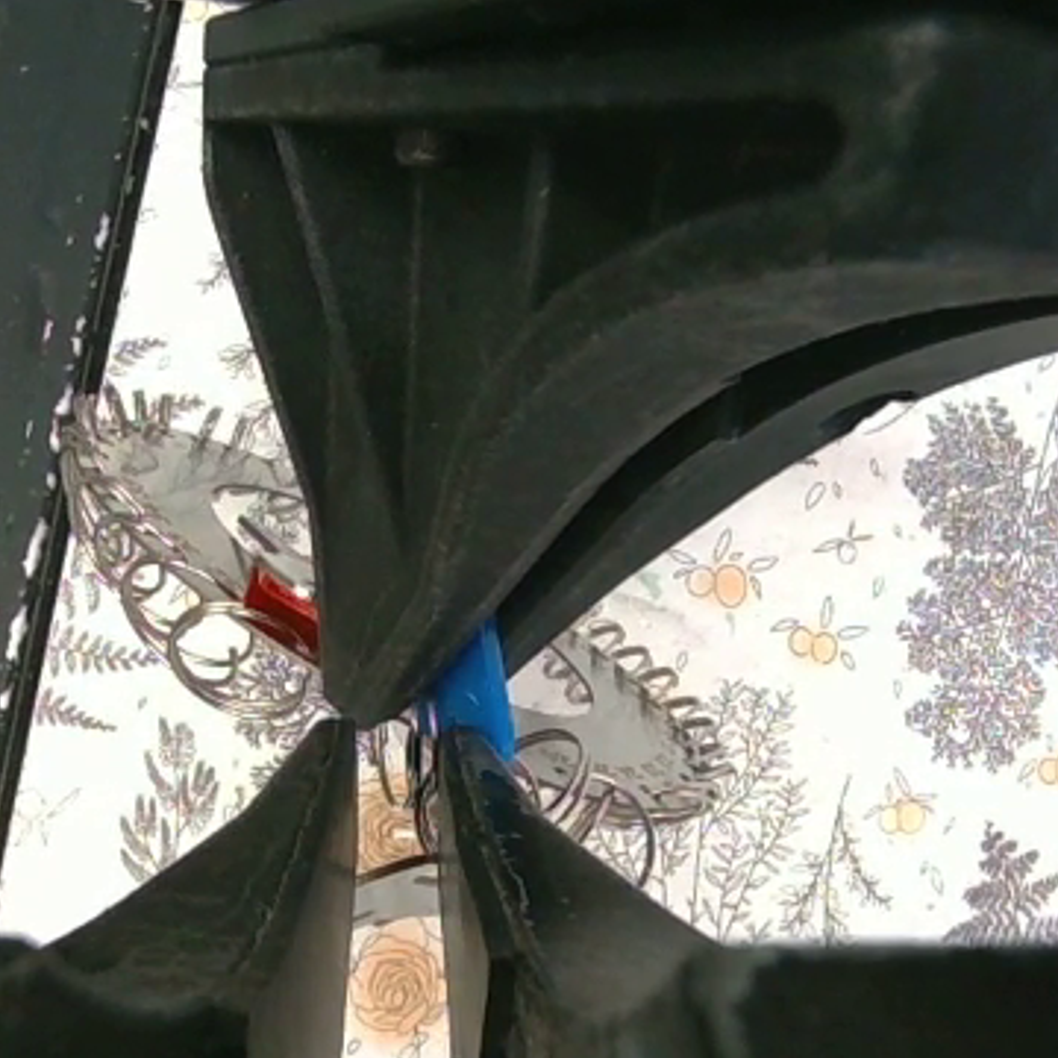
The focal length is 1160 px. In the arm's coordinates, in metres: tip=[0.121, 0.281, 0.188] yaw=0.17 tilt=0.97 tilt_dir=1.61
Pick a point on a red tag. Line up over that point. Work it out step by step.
Red tag: pixel (289, 612)
Where the gripper would land: (286, 728)
Gap right in the image ~ -0.012 m
Gap up in the image ~ 0.021 m
Image right, in the arm's axes = (cos(yaw), sin(yaw)) = (cos(0.17), sin(0.17)) = (0.986, 0.169)
Image up, in the arm's axes = (-sin(yaw), cos(yaw)) = (-0.169, 0.986)
Move = gap right * image right + gap up * image up = -0.012 * (0.986, 0.169) + 0.021 * (-0.169, 0.986) = (-0.015, 0.019) m
New position = tip + move = (0.121, 0.281) + (-0.015, 0.019) = (0.106, 0.300) m
Distance to move = sqrt((-0.015)**2 + 0.019**2) = 0.024 m
Already lined up (within 0.02 m)? 0.024 >= 0.02, so no
